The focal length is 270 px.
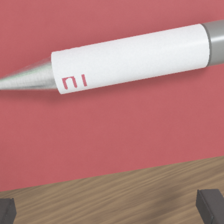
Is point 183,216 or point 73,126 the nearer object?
point 73,126

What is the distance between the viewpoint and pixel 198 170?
0.151 meters

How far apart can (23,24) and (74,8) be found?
2.3cm

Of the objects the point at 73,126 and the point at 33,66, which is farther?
the point at 73,126

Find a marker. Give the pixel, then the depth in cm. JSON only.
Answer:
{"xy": [124, 60], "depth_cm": 10.5}

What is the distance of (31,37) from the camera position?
116 millimetres

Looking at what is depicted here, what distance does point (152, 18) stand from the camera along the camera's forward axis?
11.6 centimetres

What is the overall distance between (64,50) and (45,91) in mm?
26

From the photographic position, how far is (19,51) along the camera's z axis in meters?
0.118

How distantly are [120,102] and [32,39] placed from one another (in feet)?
0.160

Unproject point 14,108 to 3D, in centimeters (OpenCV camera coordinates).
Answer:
(-4.6, -0.2, 12.8)

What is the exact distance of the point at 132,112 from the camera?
5.25 inches

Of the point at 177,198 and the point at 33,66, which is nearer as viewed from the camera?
the point at 33,66

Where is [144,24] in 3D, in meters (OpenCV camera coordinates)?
(0.014, -0.038, 0.117)

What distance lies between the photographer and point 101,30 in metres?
0.117

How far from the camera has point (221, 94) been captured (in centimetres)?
13.3

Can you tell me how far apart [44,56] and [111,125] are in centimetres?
4.6

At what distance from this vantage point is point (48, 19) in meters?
0.113
